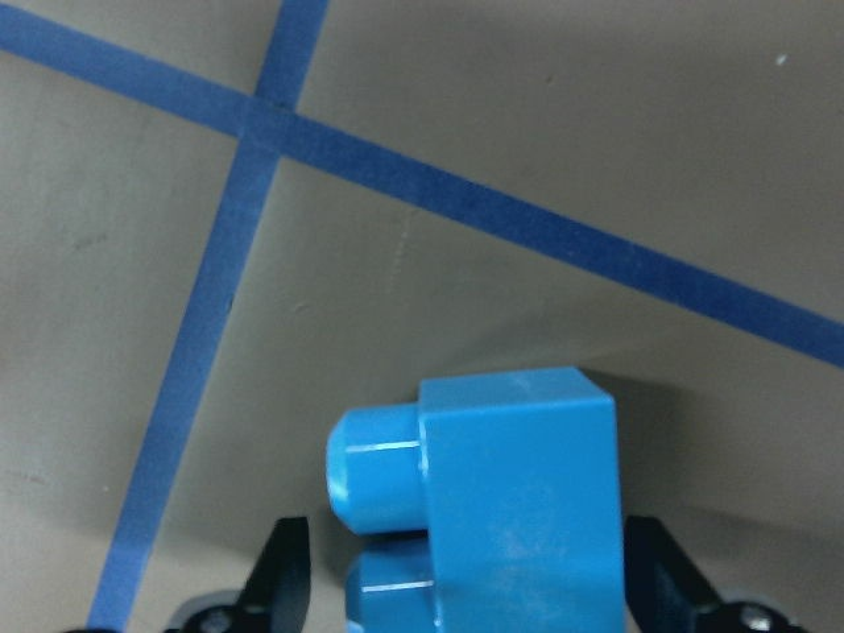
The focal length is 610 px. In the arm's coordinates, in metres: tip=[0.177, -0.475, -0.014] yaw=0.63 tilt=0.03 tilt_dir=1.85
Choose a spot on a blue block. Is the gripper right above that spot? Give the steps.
Blue block: pixel (499, 464)
Going straight down, the gripper lands at: (472, 538)
Offset right in the picture ≈ 0.003 m
Offset up in the picture ≈ 0.033 m
Picture right, in the arm's axes = (cos(yaw), sin(yaw)) = (cos(0.63), sin(0.63)) = (0.808, 0.589)
Picture up, in the arm's axes = (-sin(yaw), cos(yaw)) = (-0.589, 0.808)
Move = offset right * picture right + offset up * picture up = 0.003 * (0.808, 0.589) + 0.033 * (-0.589, 0.808) = (-0.017, 0.028) m
Goal = tip + move = (0.177, -0.475) + (-0.017, 0.028) = (0.160, -0.447) m
Length of the move = sqrt((-0.017)^2 + 0.028^2) = 0.033 m
Lined up (within 0.02 m)? 0.033 >= 0.02, so no
